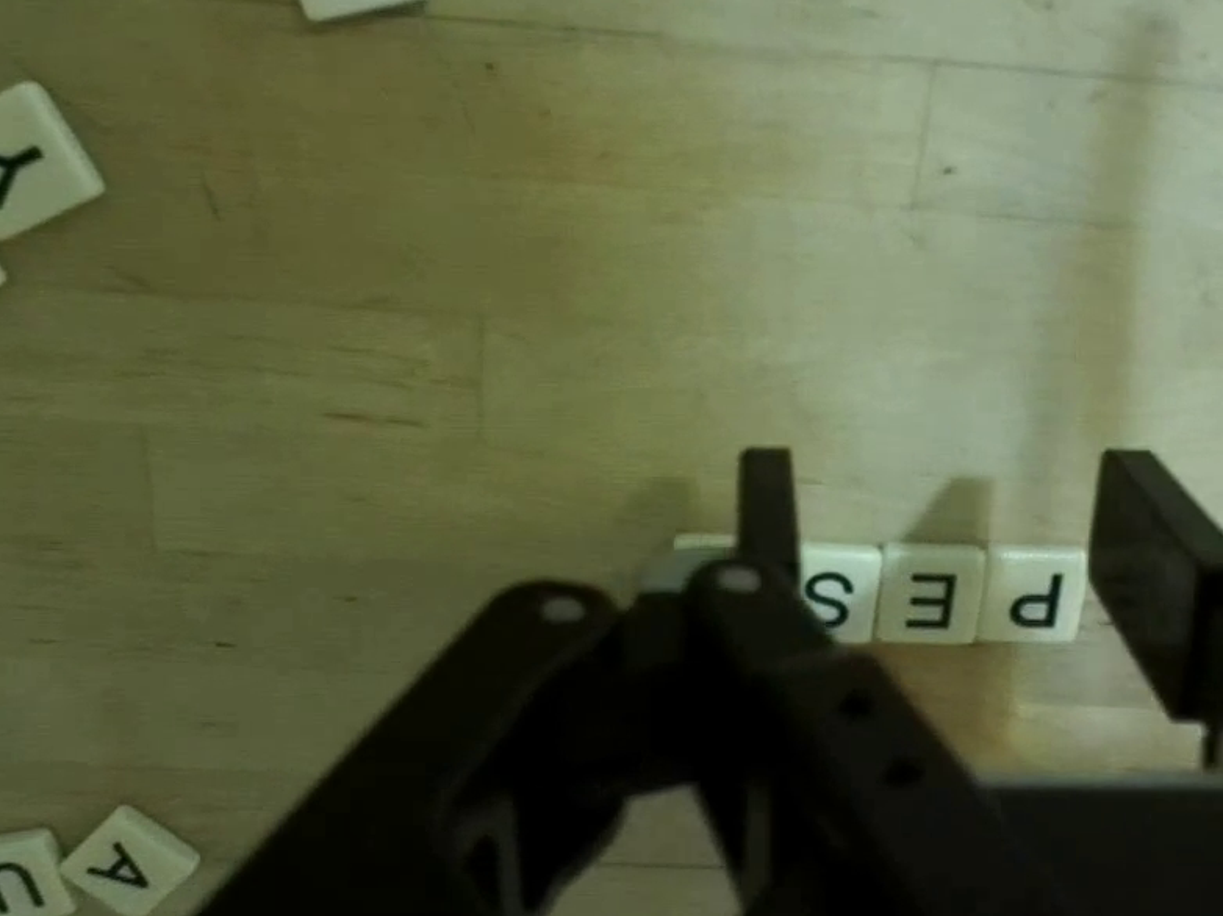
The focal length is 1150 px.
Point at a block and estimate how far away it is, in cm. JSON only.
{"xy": [133, 862], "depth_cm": 22.0}
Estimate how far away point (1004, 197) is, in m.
0.187
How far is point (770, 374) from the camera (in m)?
0.196
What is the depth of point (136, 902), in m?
0.224
